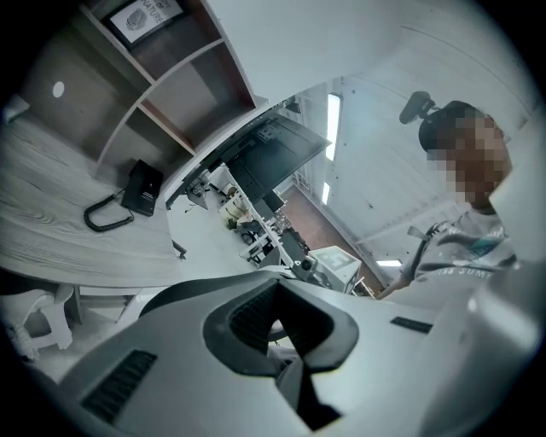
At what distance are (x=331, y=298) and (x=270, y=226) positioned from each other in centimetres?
241.5

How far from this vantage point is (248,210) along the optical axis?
298.2cm

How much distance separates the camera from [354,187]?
2.758m

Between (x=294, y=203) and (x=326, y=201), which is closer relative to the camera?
(x=326, y=201)

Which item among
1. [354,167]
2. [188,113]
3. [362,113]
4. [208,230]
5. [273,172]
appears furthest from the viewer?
[354,167]

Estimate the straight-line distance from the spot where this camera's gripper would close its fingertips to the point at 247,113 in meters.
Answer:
0.514

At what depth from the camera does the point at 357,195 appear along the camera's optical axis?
2847 mm

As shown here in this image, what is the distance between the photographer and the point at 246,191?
85.2cm

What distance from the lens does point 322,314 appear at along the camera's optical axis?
6.2 centimetres

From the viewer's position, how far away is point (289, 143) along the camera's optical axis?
0.868 m

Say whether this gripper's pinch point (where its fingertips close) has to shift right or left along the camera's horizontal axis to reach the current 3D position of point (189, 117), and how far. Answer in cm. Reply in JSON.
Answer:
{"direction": "left", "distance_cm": 32.6}

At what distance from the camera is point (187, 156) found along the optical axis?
402 millimetres

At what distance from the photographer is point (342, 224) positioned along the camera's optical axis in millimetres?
4474

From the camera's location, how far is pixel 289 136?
889 mm

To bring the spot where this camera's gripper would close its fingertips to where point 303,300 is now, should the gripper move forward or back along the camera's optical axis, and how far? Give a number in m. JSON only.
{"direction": "back", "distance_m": 0.034}

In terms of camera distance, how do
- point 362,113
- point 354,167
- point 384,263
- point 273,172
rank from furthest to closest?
point 384,263, point 354,167, point 362,113, point 273,172

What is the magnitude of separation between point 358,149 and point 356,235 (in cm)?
343.8

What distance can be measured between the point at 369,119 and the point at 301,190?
3.737m

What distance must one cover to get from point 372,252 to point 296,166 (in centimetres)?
464.8

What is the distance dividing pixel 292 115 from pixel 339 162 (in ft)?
5.125

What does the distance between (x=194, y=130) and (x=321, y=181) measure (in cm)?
400.6

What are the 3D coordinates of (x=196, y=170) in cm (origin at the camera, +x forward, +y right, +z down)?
(90.2, -62.0, -37.6)

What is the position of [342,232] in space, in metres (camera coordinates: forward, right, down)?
(4.413, 2.508, 0.562)

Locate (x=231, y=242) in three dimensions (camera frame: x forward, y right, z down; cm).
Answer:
(248.0, -85.8, 51.1)

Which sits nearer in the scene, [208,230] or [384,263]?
[208,230]

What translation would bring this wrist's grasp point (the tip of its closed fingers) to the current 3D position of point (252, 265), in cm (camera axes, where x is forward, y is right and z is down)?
(243.5, -47.0, 93.2)

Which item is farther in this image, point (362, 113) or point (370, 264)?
point (370, 264)
